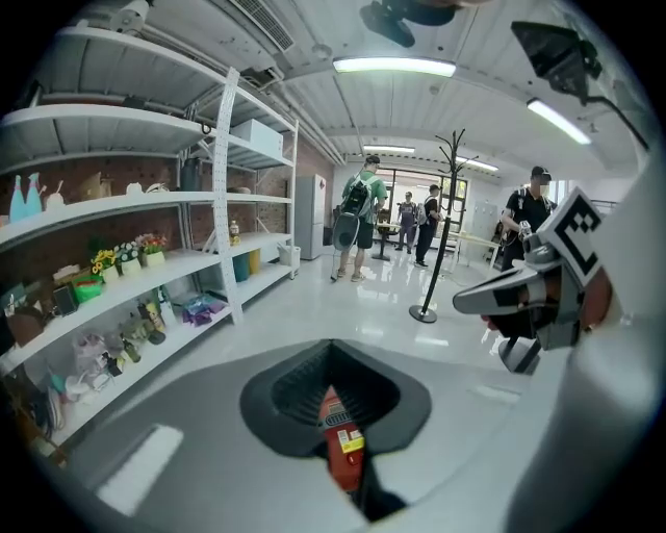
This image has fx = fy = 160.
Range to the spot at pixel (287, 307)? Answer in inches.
56.0 in
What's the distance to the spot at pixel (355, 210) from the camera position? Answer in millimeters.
1775 mm
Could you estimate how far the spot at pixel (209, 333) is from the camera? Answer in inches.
37.9 in
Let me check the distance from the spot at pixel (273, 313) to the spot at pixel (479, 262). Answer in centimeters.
549.3 cm
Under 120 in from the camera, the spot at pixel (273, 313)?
Yes
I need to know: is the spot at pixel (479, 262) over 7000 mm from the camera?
No
